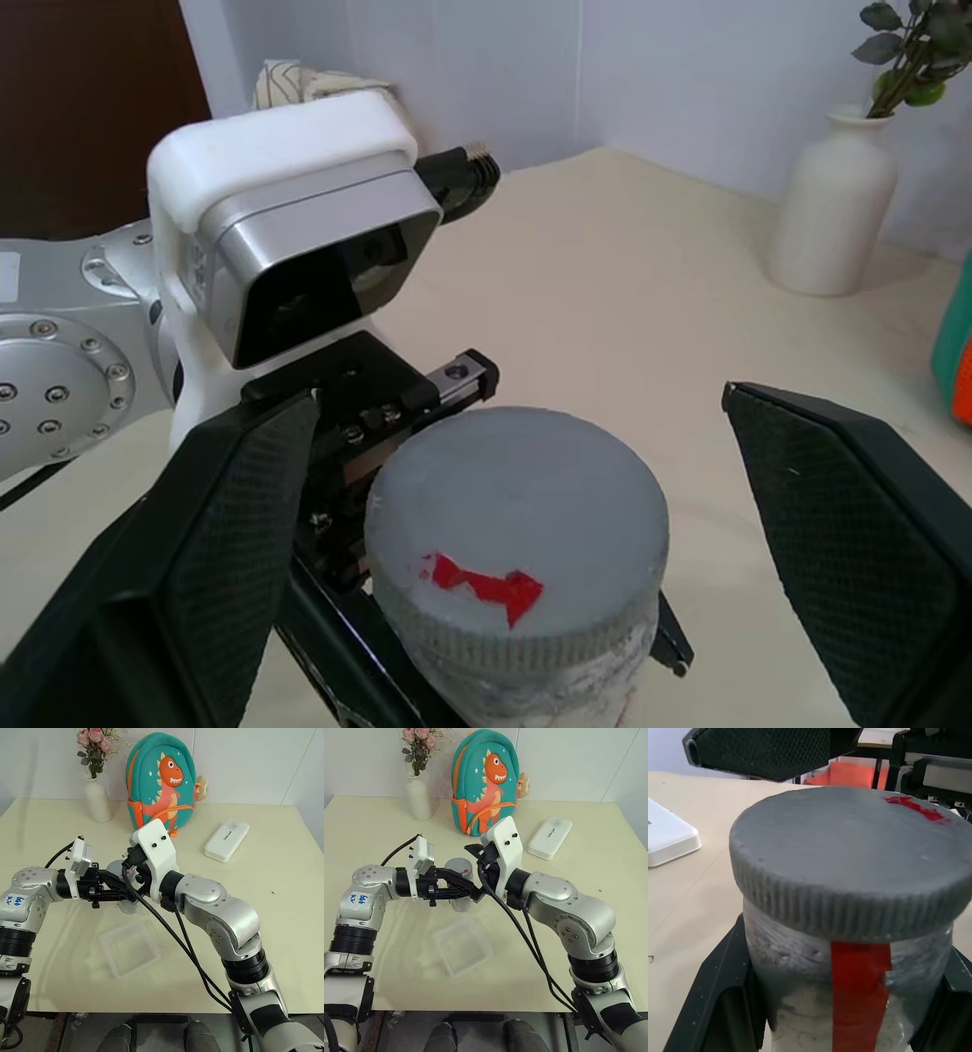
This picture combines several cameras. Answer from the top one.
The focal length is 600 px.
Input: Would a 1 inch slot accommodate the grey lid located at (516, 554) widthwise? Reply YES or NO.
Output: NO
